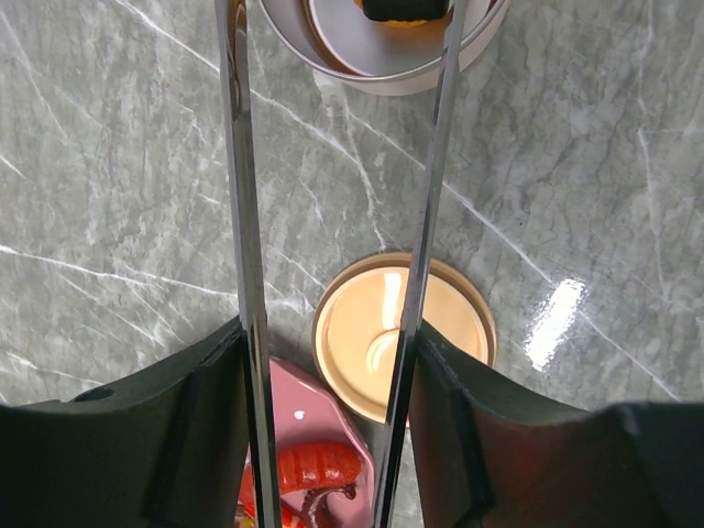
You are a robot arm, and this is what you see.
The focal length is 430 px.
1. For the next grasp on the metal tin @ (380, 59), shift left or shift right? Reply in plain English.
Right, I think.
2. Would a 0.04 m advance of the TCP along its approach vector fall short of the tan round lid @ (358, 318)? (Y/N)
Y
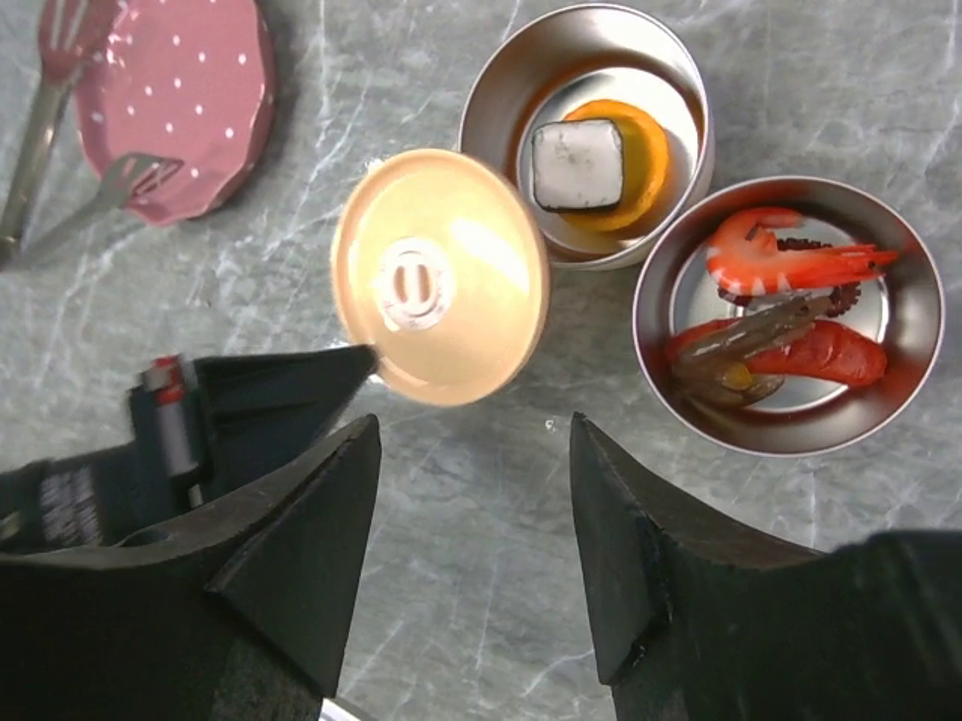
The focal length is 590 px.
3. For the next grasp on the pink plate @ (178, 86), shift left or shift right? Reply in plain English.
Left, I think.
4. Would a 0.47 m advance of the TCP along its approach vector fall short of the pink plate @ (178, 86)? (Y/N)
N
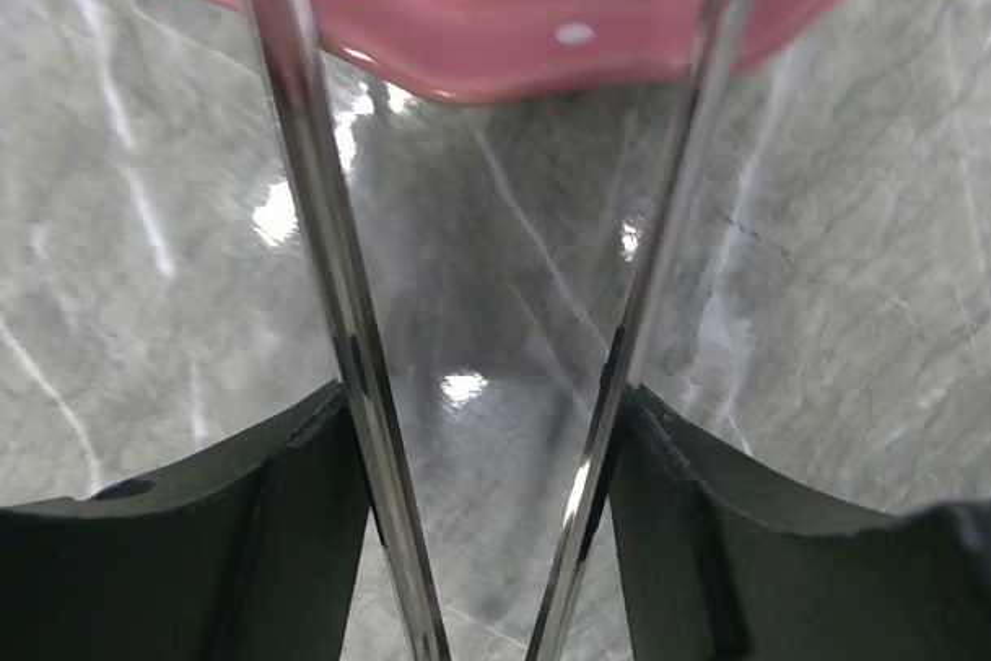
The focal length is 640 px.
5. Would a 0.05 m advance of the TCP along its approach vector fall short of the pink dotted plate @ (464, 4)? (Y/N)
N
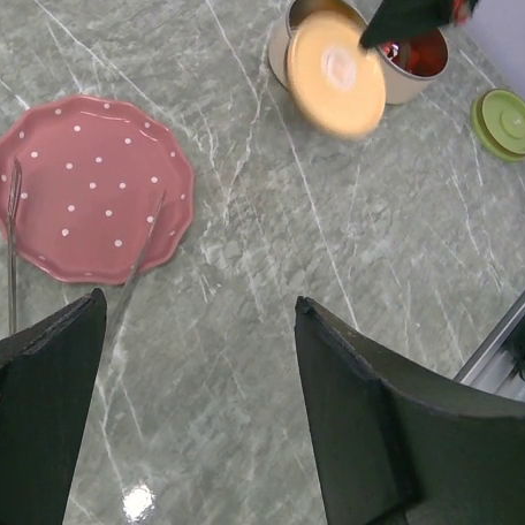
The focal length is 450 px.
6. Would a 0.2 m advance of the TCP along its approach vector fall short of the pink dotted plate @ (99, 161)? (Y/N)
Y
